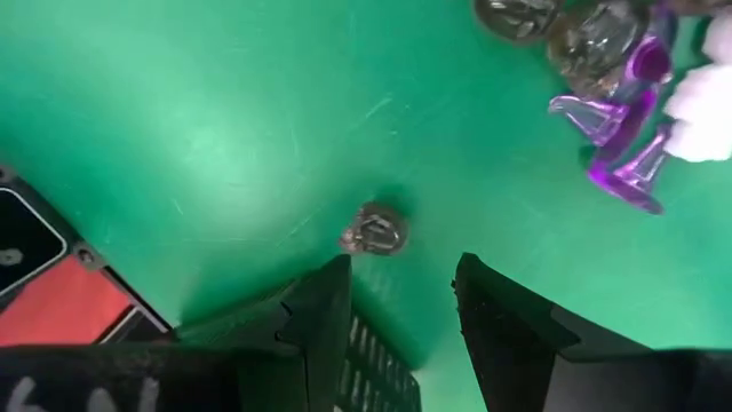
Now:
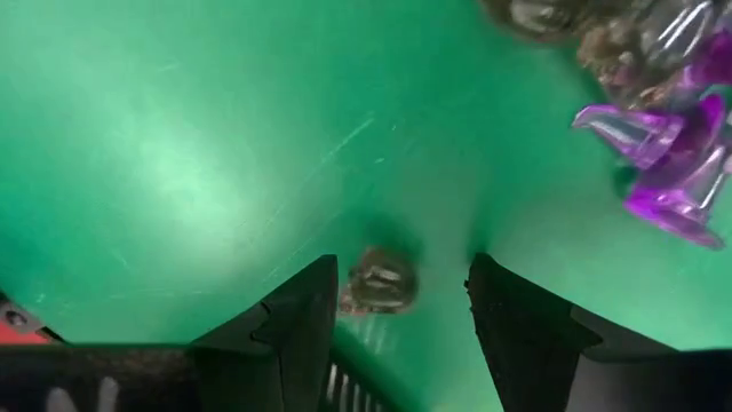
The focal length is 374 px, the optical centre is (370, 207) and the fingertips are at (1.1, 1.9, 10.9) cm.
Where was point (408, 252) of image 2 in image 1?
[407, 209]
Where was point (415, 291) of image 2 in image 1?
[406, 238]
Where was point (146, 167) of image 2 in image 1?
[206, 130]
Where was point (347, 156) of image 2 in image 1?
[367, 127]
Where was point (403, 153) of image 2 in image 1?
[412, 128]
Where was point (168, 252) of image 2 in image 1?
[217, 204]
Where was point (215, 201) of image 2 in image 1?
[259, 161]
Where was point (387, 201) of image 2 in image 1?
[395, 166]
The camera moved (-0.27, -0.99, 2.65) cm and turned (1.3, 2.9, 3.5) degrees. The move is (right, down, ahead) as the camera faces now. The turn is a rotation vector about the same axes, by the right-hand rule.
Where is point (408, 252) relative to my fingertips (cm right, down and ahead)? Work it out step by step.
Match in image 1: (407, 209)
Lens distortion: small
Corrected for the turn = (407, 209) rotated by (-1.3, -2.9, -3.5) degrees = (388, 216)
Parallax in y = 216 - 252 = -36 px
Pixels from centre = 216 - 207 = 9 px
Depth = (focal length * move down - pixels from centre * move ahead) / parallax = (374 * (-0.99) - 9 * 2.65) / (-36) = (-370.26 - 23.85) / (-36) = -394.11 / (-36) = 10.9 cm
Right of the camera = (x - centre x) * depth / focal length = (408 - 370) * 10.9 / 374 = 1.1 cm
Down from the camera = (y - centre y) * depth / focal length = (252 - 207) * 10.9 / 374 = 1.3 cm
From the fingertips = (right, down, depth) - fingertips = (1.1, 1.3, 10.9) - (1.1, 1.9, 10.9) = (0.0, -0.6, 0.0) cm
Between the fingers? yes
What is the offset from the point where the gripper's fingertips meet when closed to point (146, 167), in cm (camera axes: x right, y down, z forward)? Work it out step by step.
Match in image 1: (206, 130)
Lens distortion: small
Corrected for the turn = (206, 130) rotated by (-1.3, -2.9, -3.5) degrees = (179, 148)
Parallax in x = 179 - 146 = 33 px
Pixels from centre = 179 - 370 = -191 px
Depth = (focal length * move right - pixels from centre * move ahead) / parallax = (374 * (-0.27) - (-191) * 2.65) / 33 = (-100.98 - (-506.15)) / 33 = 405.17 / 33 = 12.3 cm
Right of the camera = (x - centre x) * depth / focal length = (146 - 370) * 12.3 / 374 = -7.4 cm
Down from the camera = (y - centre y) * depth / focal length = (167 - 207) * 12.3 / 374 = -1.3 cm
From the fingertips = (right, down, depth) - fingertips = (-7.4, -1.3, 12.3) - (1.1, 1.9, 10.9) = (-8.5, -3.2, 1.4) cm
Between the fingers? no
